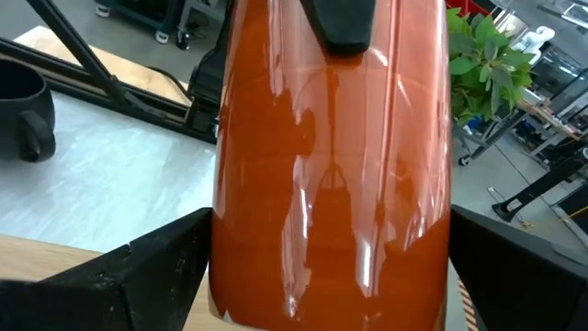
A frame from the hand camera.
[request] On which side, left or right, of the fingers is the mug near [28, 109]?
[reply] left
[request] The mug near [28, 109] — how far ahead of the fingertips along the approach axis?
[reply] 245 mm
